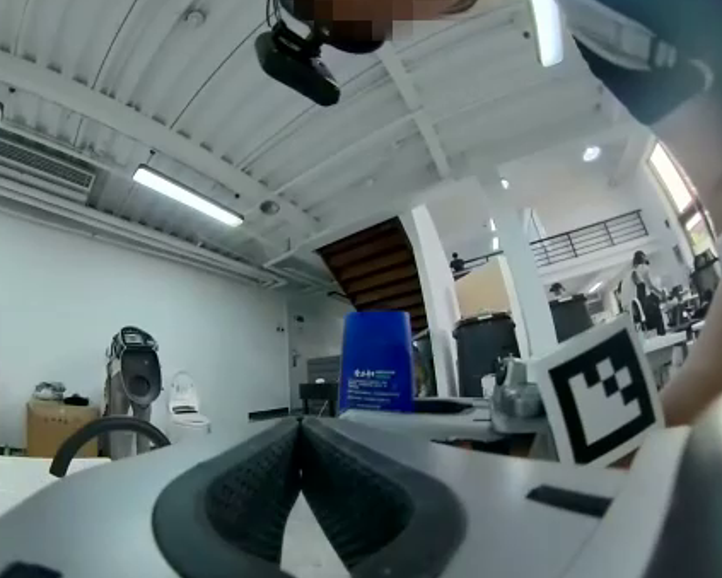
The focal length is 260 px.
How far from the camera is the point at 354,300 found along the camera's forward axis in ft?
14.064

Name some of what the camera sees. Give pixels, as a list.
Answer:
- blue bottle (374, 365)

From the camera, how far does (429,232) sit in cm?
360.2

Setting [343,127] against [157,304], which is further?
[157,304]

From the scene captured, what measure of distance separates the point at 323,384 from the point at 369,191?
2.110 meters

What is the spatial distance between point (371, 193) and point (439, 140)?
92.2 centimetres

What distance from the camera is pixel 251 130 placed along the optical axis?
1.812 metres

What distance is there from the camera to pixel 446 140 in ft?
7.516

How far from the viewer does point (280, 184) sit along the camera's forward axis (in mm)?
2496

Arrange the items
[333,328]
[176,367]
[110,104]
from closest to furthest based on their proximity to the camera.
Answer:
[110,104]
[176,367]
[333,328]

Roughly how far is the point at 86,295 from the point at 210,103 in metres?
2.323

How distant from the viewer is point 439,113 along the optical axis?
197.9 centimetres

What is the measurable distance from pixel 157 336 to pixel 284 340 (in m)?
2.267

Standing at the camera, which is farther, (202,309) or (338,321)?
(338,321)

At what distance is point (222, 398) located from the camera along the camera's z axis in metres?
2.999

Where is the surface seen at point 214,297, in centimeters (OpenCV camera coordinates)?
(-208.6, 11.3, 327.9)

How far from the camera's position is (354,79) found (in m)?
1.598

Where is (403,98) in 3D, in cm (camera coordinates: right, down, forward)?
(39.6, -148.8, 181.2)
